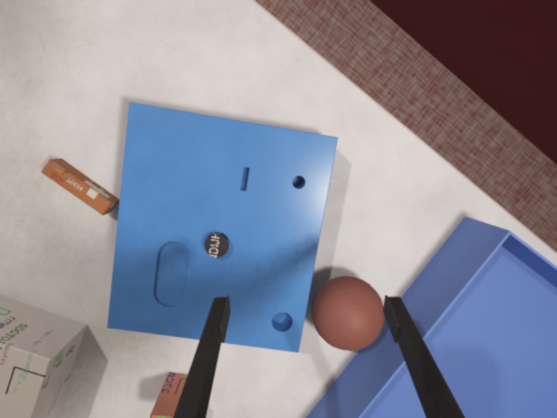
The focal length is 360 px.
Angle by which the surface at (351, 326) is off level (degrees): 8
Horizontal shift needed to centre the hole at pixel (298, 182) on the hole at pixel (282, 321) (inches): 4.1
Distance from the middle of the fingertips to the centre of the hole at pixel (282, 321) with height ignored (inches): 2.1
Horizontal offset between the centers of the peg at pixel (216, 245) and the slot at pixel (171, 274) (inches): 1.6
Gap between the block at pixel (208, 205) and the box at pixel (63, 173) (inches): 0.6
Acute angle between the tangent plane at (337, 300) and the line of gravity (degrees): 40
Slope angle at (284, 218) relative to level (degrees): 0
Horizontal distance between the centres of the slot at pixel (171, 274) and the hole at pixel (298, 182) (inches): 4.5
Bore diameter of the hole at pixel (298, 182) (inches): 0.4
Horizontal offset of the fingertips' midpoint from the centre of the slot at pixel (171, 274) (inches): 3.5
